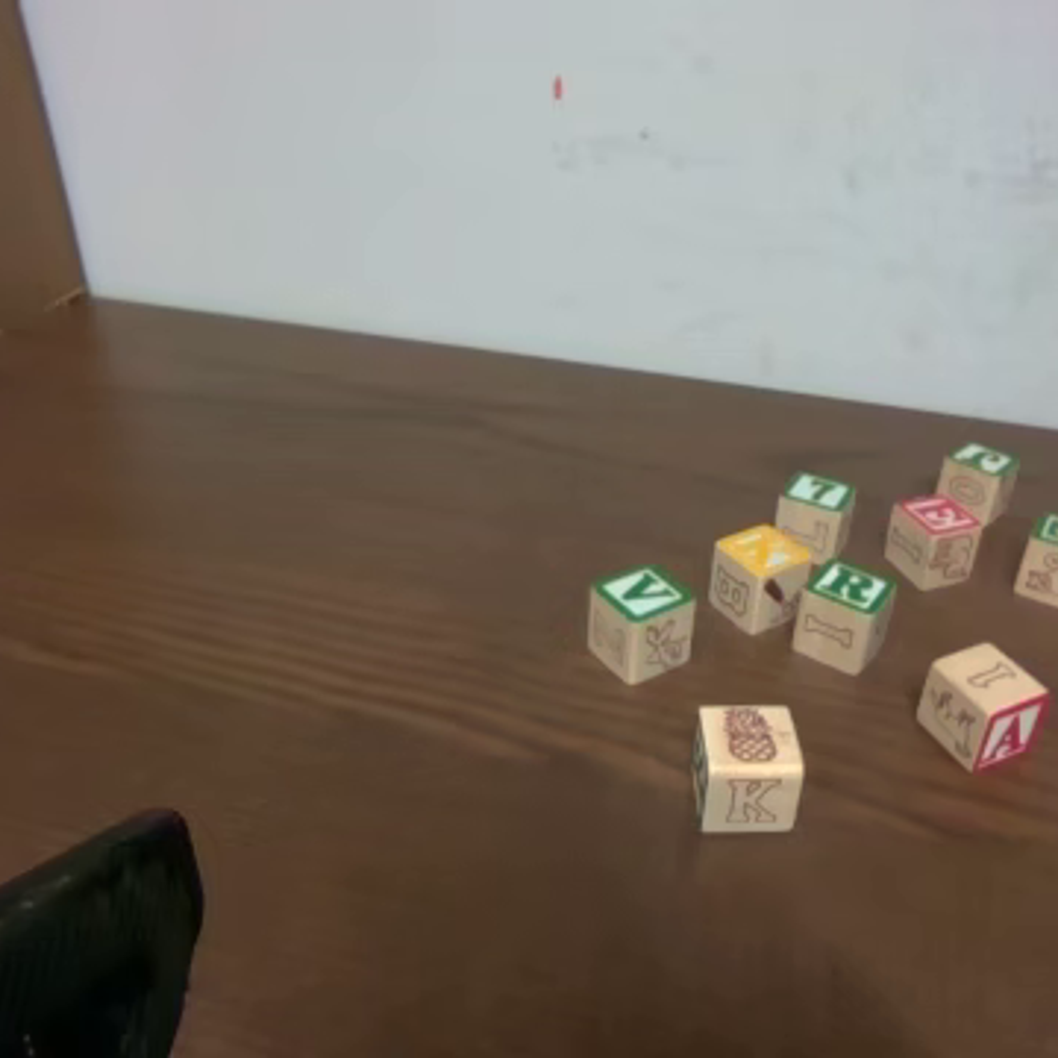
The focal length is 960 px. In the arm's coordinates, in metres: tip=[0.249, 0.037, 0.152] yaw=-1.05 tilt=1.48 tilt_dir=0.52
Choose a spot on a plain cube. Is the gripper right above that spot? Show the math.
Plain cube: pixel (745, 765)
Where the gripper would land: below the image
Gap right in the image: about 0.040 m
Gap up in the image: about 0.151 m
Image right, in the arm's axes = (cos(yaw), sin(yaw)) = (cos(-1.05), sin(-1.05)) = (0.498, -0.867)
Image up, in the arm's axes = (-sin(yaw), cos(yaw)) = (0.867, 0.498)
Move = gap right * image right + gap up * image up = 0.040 * (0.498, -0.867) + 0.151 * (0.867, 0.498) = (0.151, 0.041) m
New position = tip + move = (0.249, 0.037) + (0.151, 0.041) = (0.400, 0.078) m
Distance to move = sqrt(0.151^2 + 0.041^2) = 0.156 m
Lined up (within 0.02 m)? 0.156 >= 0.02, so no
